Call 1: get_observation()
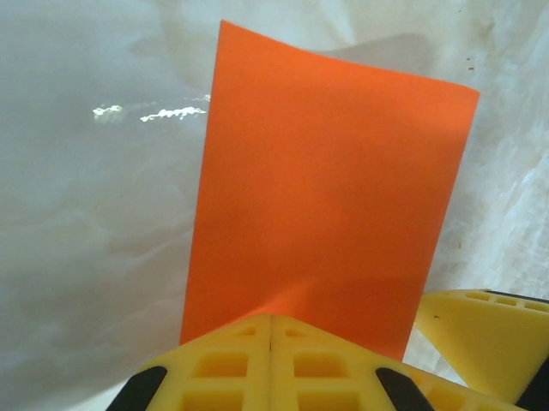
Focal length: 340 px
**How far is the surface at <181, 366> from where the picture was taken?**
~6.4 cm

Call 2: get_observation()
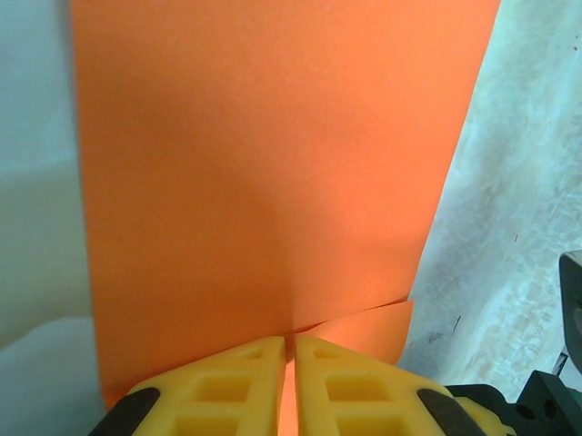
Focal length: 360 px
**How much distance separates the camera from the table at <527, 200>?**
~17.9 cm

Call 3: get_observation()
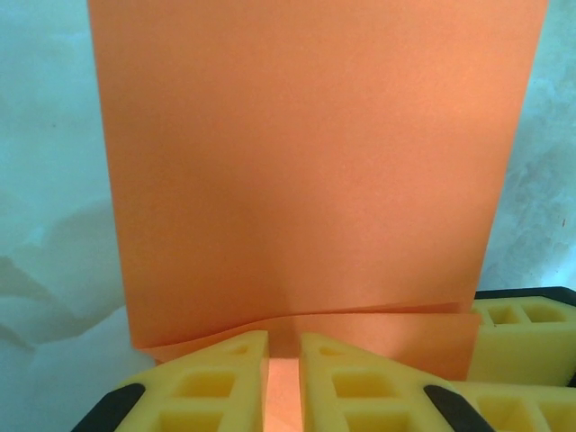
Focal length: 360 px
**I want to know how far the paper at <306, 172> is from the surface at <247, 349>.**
~4.2 cm

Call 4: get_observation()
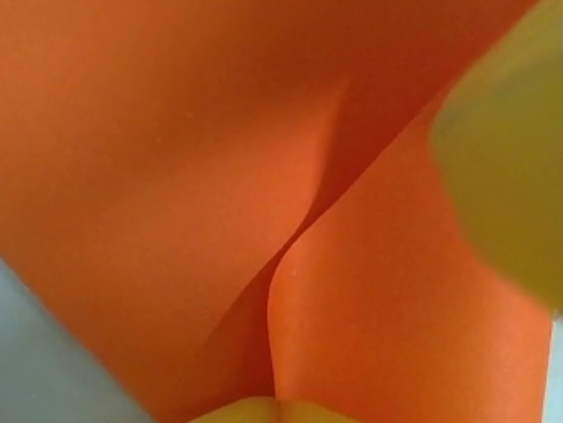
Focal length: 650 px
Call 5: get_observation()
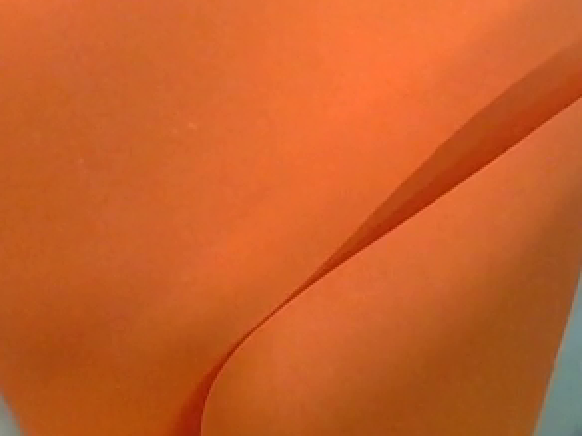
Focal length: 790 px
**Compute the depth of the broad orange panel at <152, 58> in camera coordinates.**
~8.3 cm

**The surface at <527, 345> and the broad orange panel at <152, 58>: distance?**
~6.6 cm

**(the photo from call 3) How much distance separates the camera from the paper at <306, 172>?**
~8.1 cm

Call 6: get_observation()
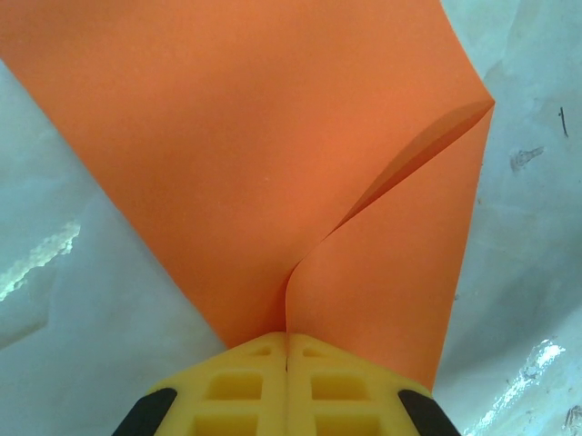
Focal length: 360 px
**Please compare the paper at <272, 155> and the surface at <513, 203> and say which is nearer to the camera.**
the paper at <272, 155>

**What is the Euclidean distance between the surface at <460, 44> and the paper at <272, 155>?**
~6.2 cm

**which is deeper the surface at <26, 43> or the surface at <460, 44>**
the surface at <460, 44>

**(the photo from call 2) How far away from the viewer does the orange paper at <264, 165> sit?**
~6.9 cm

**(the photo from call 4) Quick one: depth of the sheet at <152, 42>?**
~8.6 cm

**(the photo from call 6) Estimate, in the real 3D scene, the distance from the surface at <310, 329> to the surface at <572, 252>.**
~10.4 cm

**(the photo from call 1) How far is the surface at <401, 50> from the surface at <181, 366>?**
~11.3 cm

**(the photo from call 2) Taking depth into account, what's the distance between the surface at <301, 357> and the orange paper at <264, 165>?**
~4.2 cm

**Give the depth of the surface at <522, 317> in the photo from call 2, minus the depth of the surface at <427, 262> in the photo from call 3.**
14.9 cm

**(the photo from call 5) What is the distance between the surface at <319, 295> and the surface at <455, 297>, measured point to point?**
~2.0 cm

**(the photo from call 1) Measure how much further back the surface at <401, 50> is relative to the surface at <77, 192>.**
~4.3 cm

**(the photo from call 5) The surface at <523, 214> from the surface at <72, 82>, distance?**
~6.2 cm

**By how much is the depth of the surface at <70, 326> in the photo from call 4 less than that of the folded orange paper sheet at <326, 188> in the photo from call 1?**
2.3 cm

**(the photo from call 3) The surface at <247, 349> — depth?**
~7.9 cm

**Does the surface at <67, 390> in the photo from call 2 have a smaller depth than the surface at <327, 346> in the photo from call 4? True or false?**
true

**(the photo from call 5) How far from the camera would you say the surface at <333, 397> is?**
~9.8 cm

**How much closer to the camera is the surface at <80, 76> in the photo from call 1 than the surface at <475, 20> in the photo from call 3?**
3.6 cm

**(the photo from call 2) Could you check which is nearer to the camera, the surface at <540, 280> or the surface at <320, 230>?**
the surface at <320, 230>

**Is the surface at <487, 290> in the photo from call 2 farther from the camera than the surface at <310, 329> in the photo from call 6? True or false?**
true

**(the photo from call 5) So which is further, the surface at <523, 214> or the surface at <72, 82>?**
the surface at <523, 214>

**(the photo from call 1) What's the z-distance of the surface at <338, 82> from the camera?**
~10.0 cm

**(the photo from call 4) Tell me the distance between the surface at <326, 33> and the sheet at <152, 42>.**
~2.5 cm

